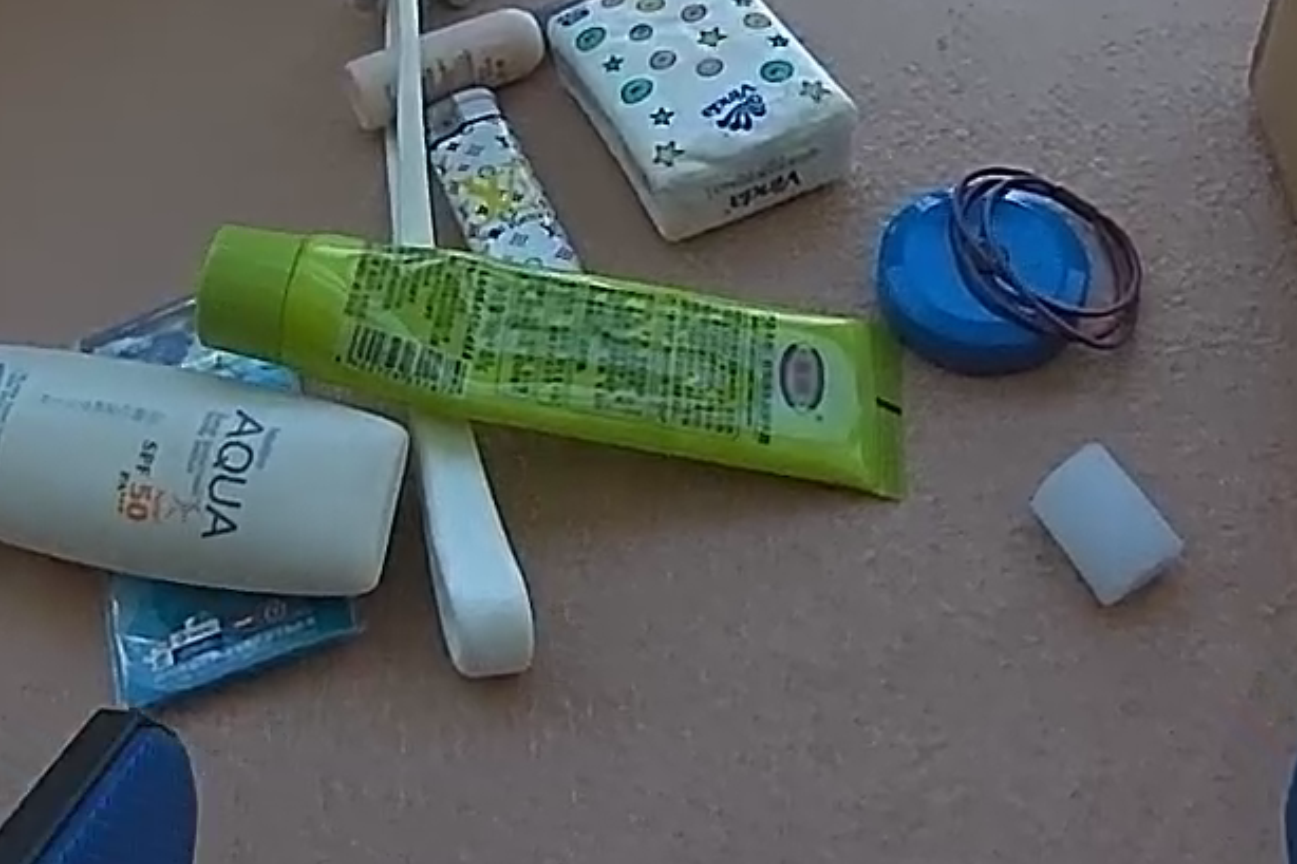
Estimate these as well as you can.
Operator: Does moving the white sunscreen bottle near 148,470 rightward, as the camera sees it, eat into the gap between it and the green tube?
Robot: yes
Operator: Which side edge, right or left, would the white sunscreen bottle near 148,470 leave the frame through if it took the longest horizontal path out?
Robot: right
